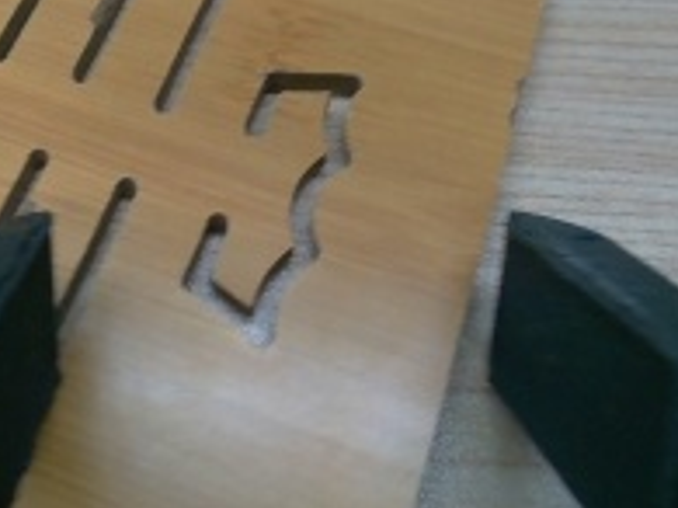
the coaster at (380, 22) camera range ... 12 centimeters
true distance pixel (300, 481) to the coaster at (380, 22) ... 7 centimeters
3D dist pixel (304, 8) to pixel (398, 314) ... 5 centimeters
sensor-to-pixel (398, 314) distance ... 10 centimeters
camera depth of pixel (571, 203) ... 13 centimeters
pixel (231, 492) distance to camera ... 9 centimeters
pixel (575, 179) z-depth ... 13 centimeters
